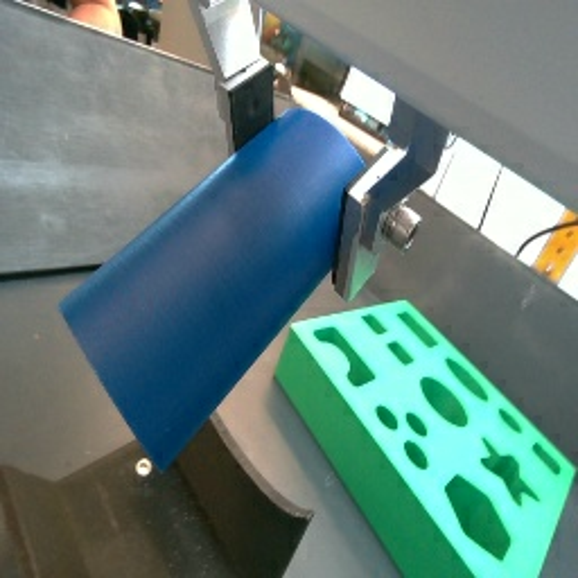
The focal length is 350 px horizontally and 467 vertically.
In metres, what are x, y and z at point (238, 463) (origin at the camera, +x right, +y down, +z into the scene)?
(-0.026, 0.077, 0.206)

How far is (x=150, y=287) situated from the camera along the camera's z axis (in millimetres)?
98

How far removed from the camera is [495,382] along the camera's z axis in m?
0.495

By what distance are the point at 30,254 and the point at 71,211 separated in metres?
0.050

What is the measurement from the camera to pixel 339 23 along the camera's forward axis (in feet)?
0.226

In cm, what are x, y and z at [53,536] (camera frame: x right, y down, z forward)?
(-11.8, 9.5, 17.9)

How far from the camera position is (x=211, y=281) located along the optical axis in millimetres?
101

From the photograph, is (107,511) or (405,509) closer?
(107,511)

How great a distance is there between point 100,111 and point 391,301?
1.508 feet

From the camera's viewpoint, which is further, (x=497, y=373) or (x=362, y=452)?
(x=497, y=373)

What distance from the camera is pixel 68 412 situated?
0.822 feet

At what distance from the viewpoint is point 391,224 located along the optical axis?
0.359 ft

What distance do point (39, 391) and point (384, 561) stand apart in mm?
274

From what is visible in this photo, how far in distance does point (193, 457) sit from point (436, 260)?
0.449 m

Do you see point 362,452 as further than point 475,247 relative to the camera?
No

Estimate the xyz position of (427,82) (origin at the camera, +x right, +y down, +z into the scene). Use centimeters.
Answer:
(2.5, -2.7, 6.0)

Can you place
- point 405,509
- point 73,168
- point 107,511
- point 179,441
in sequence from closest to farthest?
point 179,441 < point 107,511 < point 405,509 < point 73,168

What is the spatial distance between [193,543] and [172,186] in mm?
322

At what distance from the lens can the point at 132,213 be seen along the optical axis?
395mm

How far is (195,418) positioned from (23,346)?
0.244 meters

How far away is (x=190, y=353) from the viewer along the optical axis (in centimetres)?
9.7

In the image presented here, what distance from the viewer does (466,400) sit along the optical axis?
374mm

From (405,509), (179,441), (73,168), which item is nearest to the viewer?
(179,441)
